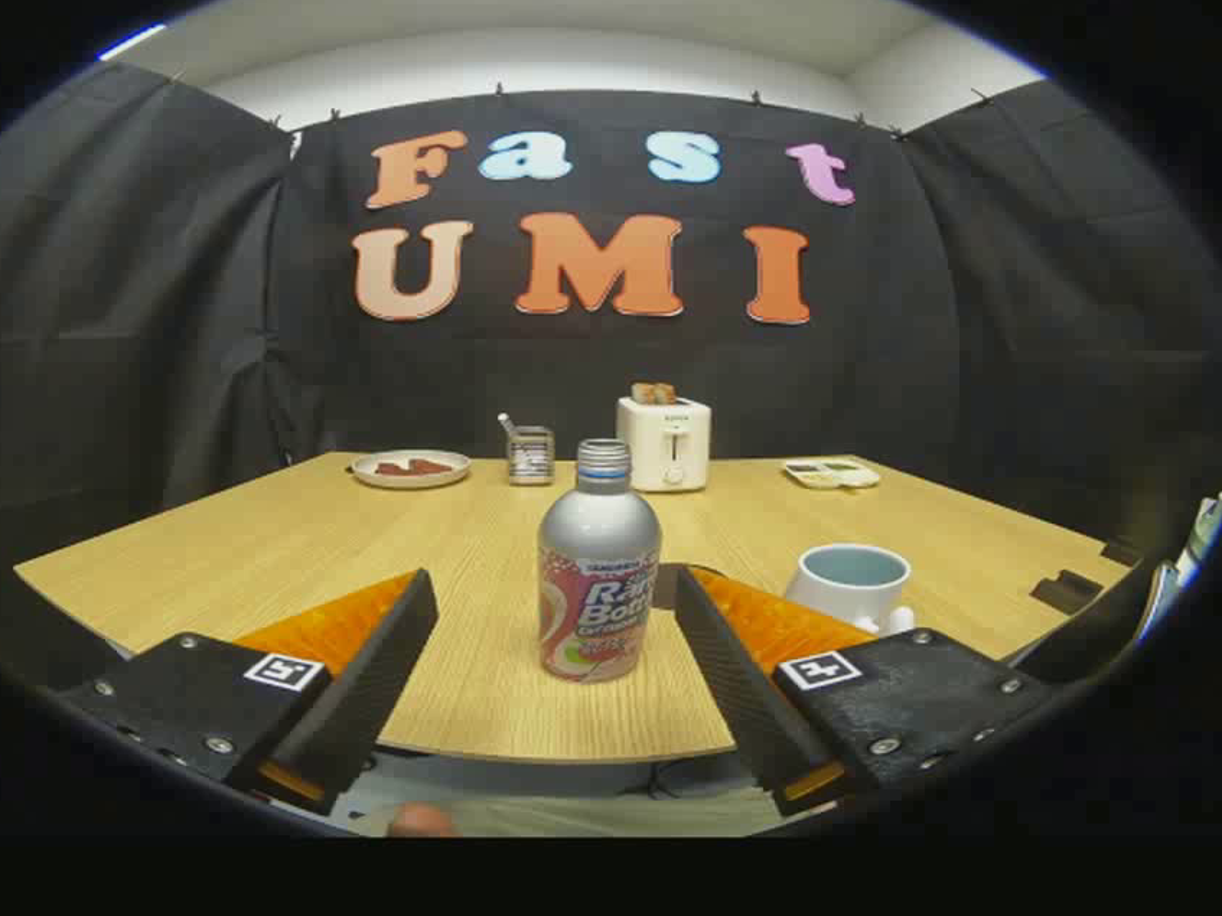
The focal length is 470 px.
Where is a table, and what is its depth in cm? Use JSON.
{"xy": [257, 541], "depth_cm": 44.7}
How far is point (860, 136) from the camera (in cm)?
80.2
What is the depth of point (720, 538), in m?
0.48
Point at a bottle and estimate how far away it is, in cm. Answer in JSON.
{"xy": [598, 569], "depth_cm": 21.5}
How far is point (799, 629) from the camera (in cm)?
9.7
